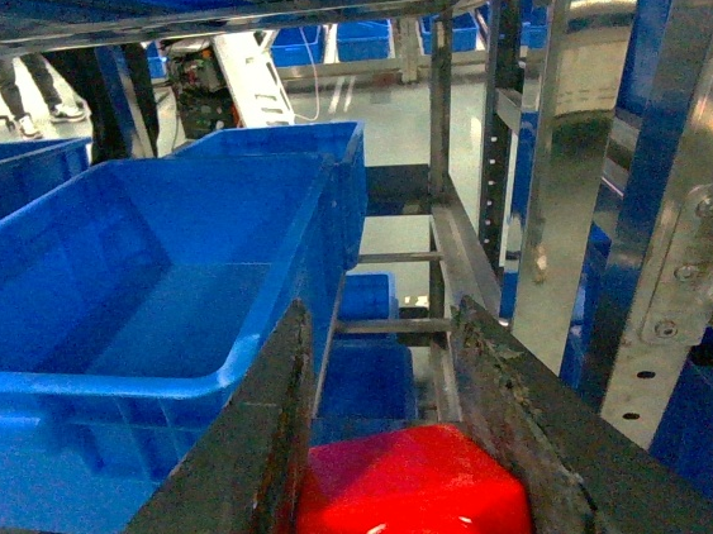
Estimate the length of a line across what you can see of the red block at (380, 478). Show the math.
True size ≈ 3.2 cm
Edges: (305, 478), (517, 478)
Apparent size = 517 − 305 = 212 px
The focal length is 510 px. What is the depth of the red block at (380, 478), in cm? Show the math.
Depth = focal length × true size / apparent size = 510 × 3.2 / 212 = 7.7 cm
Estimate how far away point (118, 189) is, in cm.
71.3
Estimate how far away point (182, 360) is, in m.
0.57
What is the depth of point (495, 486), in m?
0.07
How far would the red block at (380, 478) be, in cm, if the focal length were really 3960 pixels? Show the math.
Depth = focal length × true size / apparent size = 3960 × 3.2 / 212 = 59.8 cm
